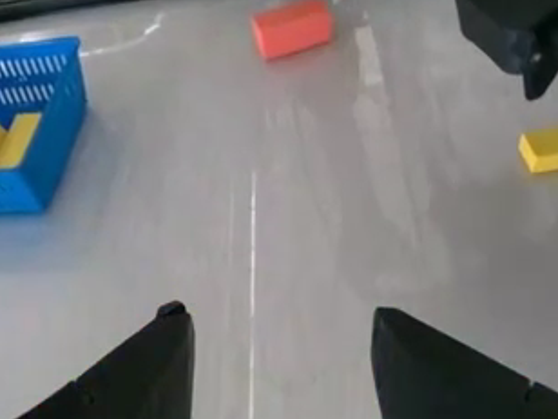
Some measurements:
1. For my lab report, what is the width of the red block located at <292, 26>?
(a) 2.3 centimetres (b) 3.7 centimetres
b
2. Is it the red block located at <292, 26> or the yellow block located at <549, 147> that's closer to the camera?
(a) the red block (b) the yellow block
b
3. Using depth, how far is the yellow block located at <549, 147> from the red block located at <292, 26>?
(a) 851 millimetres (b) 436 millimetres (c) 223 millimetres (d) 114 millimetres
c
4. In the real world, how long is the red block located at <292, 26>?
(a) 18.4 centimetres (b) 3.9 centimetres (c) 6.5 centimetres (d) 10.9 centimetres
c
